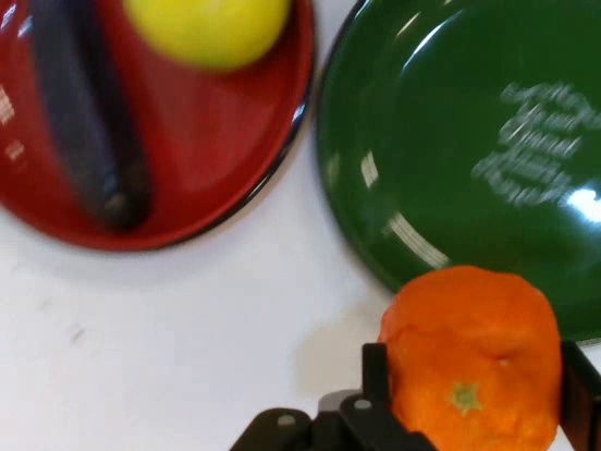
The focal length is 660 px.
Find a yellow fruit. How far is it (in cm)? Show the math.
Pixel: (219, 35)
Opposite edges: (140, 35), (279, 35)
Size in the image = 279 - 140 = 139 px
True size ≈ 7.2 cm
Distance from the camera = focal length × true size / size in the image = 660 × 7.2 / 139 = 34.2 cm
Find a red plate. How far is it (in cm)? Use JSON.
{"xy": [216, 131], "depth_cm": 39.9}
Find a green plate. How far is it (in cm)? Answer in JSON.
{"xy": [499, 135], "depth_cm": 36.3}
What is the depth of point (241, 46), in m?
0.35
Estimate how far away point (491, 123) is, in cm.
36.3
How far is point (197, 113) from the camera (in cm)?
40.1
